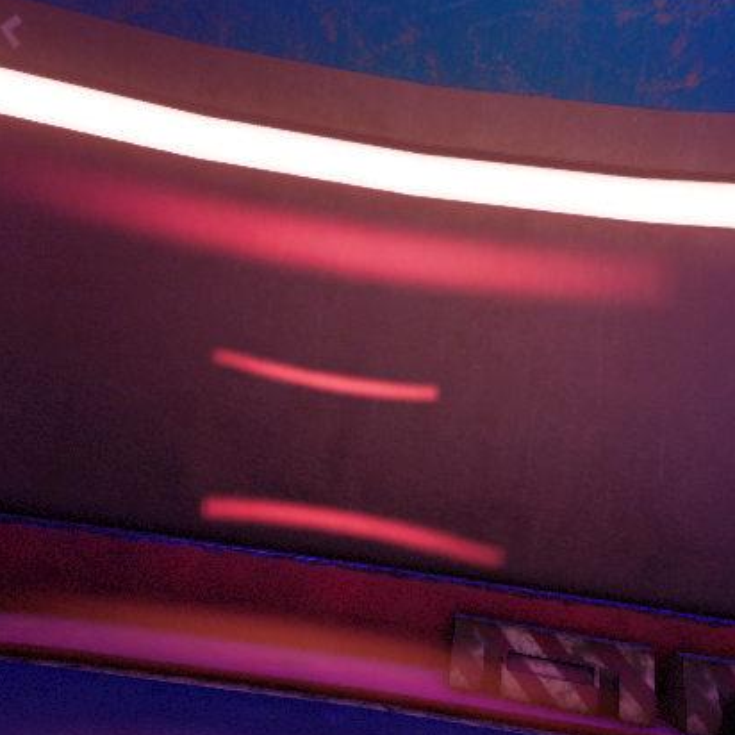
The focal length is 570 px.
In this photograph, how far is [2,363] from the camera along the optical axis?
344 inches

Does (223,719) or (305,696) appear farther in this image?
(305,696)

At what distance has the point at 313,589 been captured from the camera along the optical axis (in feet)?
26.6

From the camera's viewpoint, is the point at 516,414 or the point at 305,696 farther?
the point at 516,414

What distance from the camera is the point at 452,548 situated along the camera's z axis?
8926 millimetres

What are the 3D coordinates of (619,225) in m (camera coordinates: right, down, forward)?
(4.23, -2.30, 10.31)

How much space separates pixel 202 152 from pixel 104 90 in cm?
181

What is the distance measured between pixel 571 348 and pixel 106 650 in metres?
8.24

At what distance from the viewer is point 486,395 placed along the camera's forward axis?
31.4 ft

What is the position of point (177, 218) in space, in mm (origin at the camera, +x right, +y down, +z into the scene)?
(-3223, -2436, 9871)

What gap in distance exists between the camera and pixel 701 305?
992 cm

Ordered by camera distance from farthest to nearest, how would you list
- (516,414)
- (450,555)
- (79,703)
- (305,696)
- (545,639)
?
(516,414), (450,555), (545,639), (305,696), (79,703)

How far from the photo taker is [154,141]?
1044 centimetres

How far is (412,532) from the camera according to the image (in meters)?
8.98

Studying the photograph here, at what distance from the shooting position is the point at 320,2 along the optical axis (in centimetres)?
982

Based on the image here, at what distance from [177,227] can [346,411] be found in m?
4.21

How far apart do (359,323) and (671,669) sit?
6679 millimetres

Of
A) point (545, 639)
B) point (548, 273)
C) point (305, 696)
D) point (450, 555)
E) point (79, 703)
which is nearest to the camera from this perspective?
point (79, 703)

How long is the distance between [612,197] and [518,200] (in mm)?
1633

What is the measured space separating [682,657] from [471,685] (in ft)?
8.60

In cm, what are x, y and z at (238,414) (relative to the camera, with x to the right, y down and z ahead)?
(-212, 81, 919)

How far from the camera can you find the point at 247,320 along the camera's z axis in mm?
9592

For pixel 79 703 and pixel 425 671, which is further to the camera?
pixel 425 671
